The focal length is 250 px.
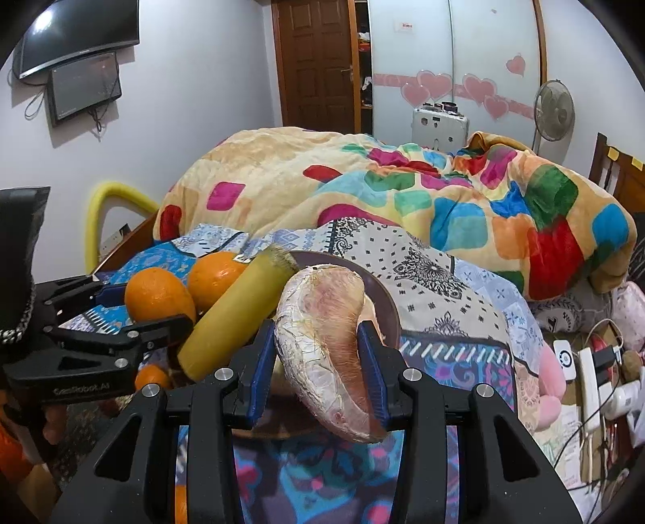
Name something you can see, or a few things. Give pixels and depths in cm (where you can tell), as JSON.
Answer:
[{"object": "wall-mounted television", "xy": [81, 36]}, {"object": "smaller screen", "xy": [85, 88]}, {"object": "power strip", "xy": [588, 387]}, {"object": "peeled pomelo segment", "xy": [326, 350], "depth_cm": 9.9}]

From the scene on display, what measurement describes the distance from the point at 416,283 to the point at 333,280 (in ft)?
0.473

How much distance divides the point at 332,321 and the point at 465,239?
1.246 feet

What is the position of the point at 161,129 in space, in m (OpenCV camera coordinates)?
(-0.918, -0.821, 1.115)

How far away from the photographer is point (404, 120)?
1.542 metres

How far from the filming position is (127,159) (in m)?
0.950

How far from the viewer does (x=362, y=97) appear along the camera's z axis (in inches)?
61.23

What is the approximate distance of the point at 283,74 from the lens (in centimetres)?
200.7

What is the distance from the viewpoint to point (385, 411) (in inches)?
2.55

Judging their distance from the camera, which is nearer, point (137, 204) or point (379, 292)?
point (379, 292)

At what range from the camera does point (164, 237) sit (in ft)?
2.007

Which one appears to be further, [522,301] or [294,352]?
[522,301]

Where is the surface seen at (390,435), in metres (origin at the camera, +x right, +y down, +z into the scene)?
(0.050, 0.111, 0.132)

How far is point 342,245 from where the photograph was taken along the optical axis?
0.341m

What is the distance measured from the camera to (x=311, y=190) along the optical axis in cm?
50.1

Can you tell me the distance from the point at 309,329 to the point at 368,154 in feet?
2.519

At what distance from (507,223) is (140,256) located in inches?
25.93

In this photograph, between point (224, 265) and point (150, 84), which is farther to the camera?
point (150, 84)
